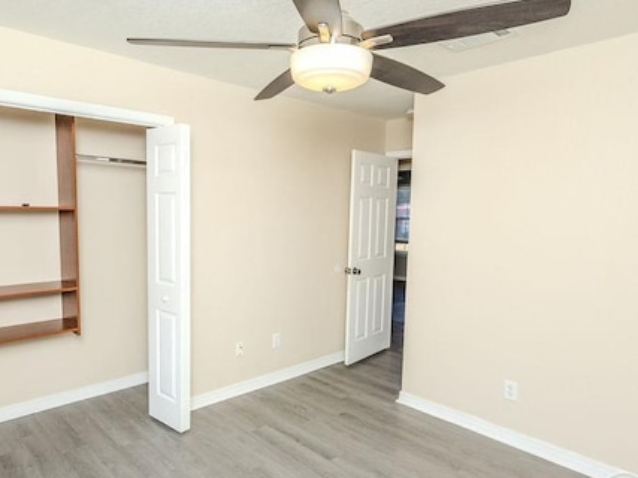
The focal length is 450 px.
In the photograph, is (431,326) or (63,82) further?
(431,326)

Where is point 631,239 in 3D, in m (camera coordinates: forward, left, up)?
(2.74, -1.73, -0.01)

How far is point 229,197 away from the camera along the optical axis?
3579 mm

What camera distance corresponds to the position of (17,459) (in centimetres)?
250

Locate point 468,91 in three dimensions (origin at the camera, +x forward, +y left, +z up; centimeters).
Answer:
(336, -103, 103)

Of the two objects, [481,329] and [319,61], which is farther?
[481,329]

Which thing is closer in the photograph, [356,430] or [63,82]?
[63,82]

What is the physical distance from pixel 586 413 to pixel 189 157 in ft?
9.48

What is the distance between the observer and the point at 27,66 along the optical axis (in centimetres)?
252

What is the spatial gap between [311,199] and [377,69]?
2.43 meters

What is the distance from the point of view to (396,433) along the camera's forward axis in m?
3.18

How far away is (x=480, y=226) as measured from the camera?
3.33 m

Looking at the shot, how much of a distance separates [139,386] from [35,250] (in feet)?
4.61

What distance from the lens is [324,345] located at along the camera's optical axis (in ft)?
14.7

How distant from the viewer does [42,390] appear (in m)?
3.12

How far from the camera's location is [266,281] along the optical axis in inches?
154

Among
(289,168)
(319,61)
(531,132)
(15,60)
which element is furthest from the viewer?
(289,168)

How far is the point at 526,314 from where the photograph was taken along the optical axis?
3.12m

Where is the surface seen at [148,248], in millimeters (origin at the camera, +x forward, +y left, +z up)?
(3122, 1221, -69)

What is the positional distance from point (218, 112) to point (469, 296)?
2315mm

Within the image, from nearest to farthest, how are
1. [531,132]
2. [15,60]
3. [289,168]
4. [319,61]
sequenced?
[319,61], [15,60], [531,132], [289,168]

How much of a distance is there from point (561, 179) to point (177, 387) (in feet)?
9.15

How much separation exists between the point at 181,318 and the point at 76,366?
3.73 feet
